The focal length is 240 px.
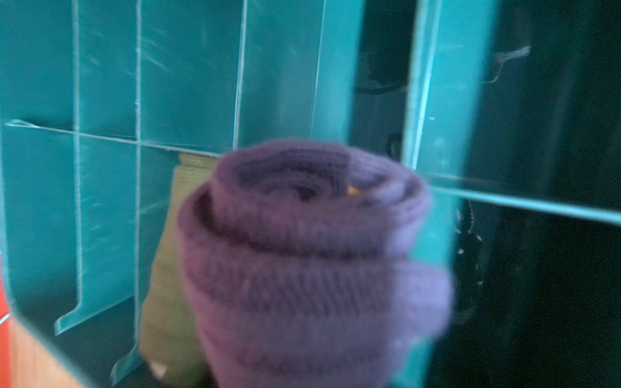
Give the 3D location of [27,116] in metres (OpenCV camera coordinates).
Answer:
(-0.184, -0.047, 0.151)

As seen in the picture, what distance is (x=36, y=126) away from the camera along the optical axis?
5.98 inches

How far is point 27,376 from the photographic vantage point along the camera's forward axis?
38.9 cm

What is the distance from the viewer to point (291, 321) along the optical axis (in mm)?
59

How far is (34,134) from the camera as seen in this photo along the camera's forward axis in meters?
0.156

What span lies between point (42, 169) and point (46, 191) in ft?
0.049

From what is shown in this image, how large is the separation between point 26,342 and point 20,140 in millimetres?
426

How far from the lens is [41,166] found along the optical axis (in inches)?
6.39

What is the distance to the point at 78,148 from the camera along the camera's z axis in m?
0.139

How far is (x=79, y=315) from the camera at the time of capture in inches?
6.26

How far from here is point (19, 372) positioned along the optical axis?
0.403 meters

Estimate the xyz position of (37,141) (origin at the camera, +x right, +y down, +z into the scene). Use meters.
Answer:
(-0.185, -0.033, 0.158)

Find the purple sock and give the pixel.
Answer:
[308, 276]
